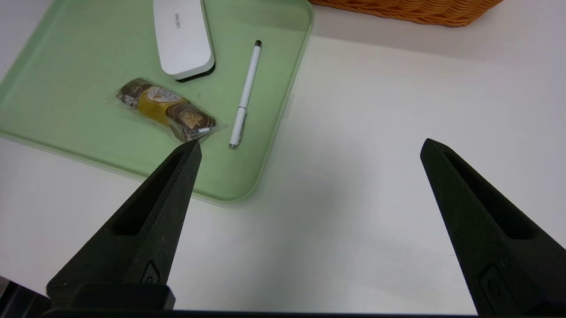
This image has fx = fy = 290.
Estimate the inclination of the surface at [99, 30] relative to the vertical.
90 deg
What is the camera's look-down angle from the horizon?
70 deg
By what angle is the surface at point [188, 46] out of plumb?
81 deg
